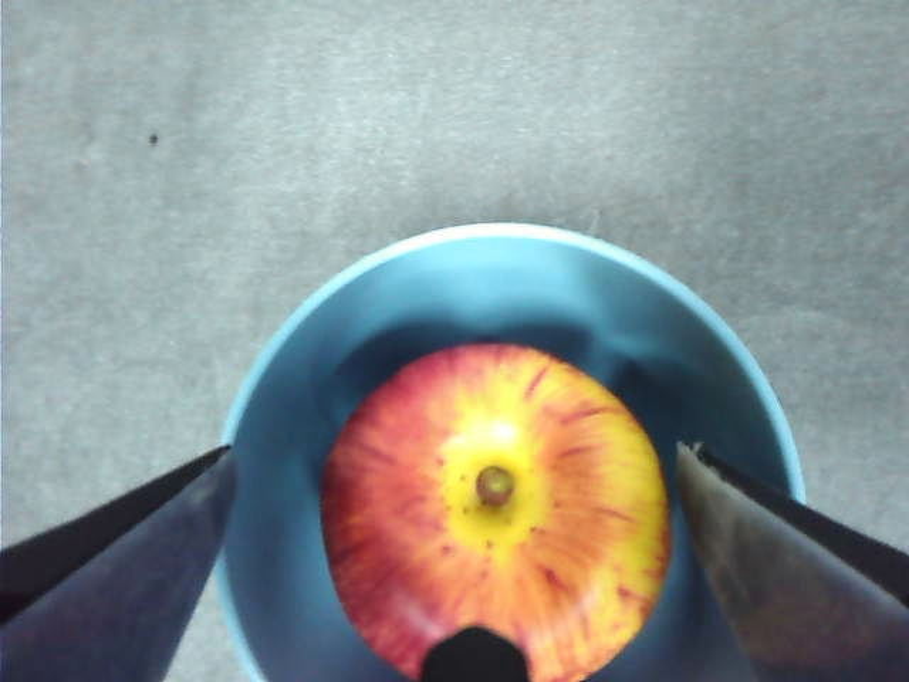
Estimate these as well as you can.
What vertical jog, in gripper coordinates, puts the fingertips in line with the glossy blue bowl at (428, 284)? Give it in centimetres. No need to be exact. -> up by 3 centimetres
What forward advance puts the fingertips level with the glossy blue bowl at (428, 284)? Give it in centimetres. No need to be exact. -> 4 centimetres
